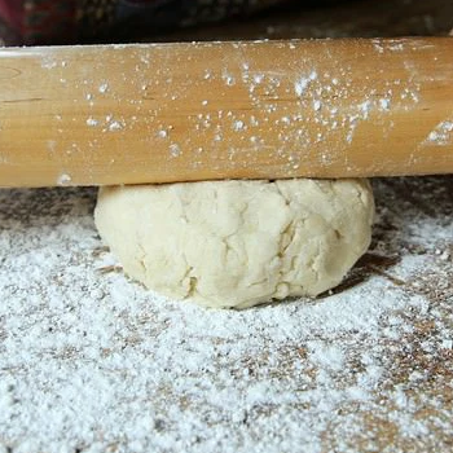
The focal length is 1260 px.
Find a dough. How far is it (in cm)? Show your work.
Location: (237, 236)
Edges: (102, 236), (369, 236)
Size in pixels = 369 - 102 = 267 px
Real size: about 12.9 cm
Depth = focal length * real size / size in pixels = 1260 * 12.9 / 267 = 60.9 cm
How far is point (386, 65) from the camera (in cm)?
60.9
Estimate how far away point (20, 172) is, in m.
0.61
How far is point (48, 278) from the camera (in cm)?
62.8
